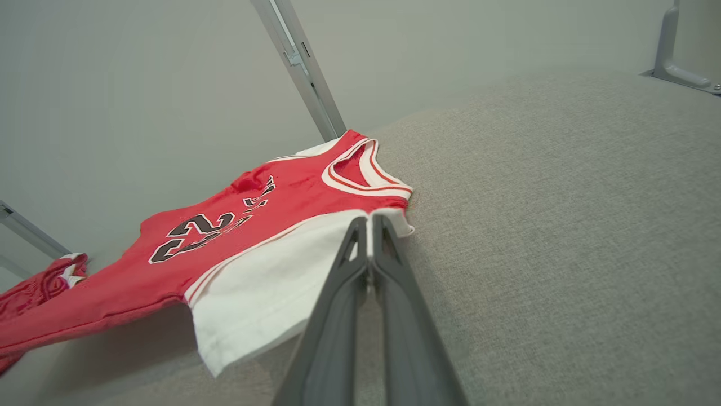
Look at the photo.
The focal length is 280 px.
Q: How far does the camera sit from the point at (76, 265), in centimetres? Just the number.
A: 42.5
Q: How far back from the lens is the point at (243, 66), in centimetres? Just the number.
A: 62.7
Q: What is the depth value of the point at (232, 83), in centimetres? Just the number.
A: 64.4
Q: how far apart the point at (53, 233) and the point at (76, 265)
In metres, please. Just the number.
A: 0.572
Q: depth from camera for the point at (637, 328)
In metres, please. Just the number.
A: 0.139
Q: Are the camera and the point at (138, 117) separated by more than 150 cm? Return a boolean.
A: false
